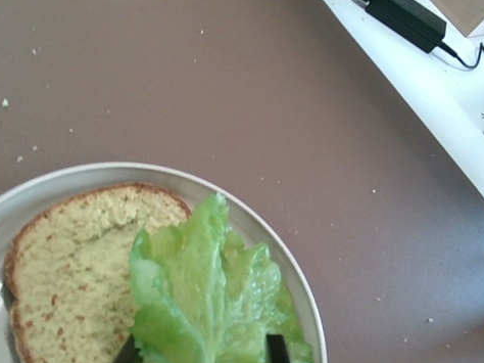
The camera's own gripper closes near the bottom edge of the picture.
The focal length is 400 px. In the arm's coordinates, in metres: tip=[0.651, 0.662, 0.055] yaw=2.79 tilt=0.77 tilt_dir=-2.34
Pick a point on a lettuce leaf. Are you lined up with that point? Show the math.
Lettuce leaf: at (211, 343)
Spot straight below the gripper: (209, 356)
Gap right in the image ≈ -0.006 m
Gap up in the image ≈ 0.000 m
Image right, in the arm's axes = (cos(yaw), sin(yaw)) = (cos(2.79), sin(2.79)) = (-0.939, 0.344)
Image up, in the arm's axes = (-sin(yaw), cos(yaw)) = (-0.344, -0.939)
Move = gap right · image right + gap up · image up = -0.006 · (-0.939, 0.344) + 0.000 · (-0.344, -0.939) = (0.006, -0.002) m
Goal = tip + move = (0.651, 0.662) + (0.006, -0.002) = (0.657, 0.660) m
Length of the move = √(0.006² + (-0.002)²) = 0.006 m
Lined up (within 0.02 m)? 0.006 < 0.02, so yes
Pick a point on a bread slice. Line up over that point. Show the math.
Bread slice: at (74, 288)
Spot straight below the gripper: (209, 356)
Gap right in the image ≈ -0.059 m
Gap up in the image ≈ 0.035 m
Image right, in the arm's axes = (cos(yaw), sin(yaw)) = (cos(2.79), sin(2.79)) = (-0.939, 0.344)
Image up, in the arm's axes = (-sin(yaw), cos(yaw)) = (-0.344, -0.939)
Move = gap right · image right + gap up · image up = -0.059 · (-0.939, 0.344) + 0.035 · (-0.344, -0.939) = (0.043, -0.053) m
Goal = tip + move = (0.651, 0.662) + (0.043, -0.053) = (0.694, 0.609) m
Length of the move = √(0.043² + (-0.053)²) = 0.068 m
Lined up before the move (within 0.02 m)? 0.068 ≥ 0.02, so no
